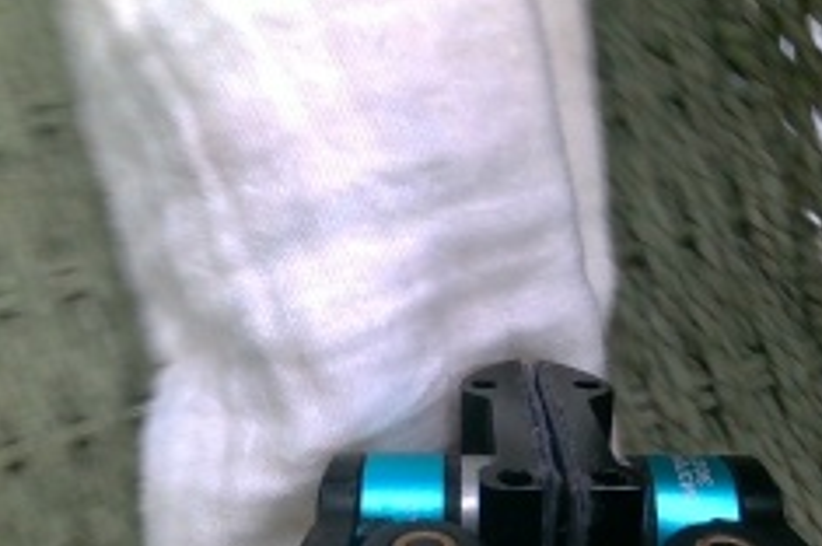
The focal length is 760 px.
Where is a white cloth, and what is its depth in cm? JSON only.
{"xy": [344, 127], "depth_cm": 9.5}
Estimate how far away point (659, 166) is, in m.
0.12
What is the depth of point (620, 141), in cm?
12.5
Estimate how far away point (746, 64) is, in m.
0.12
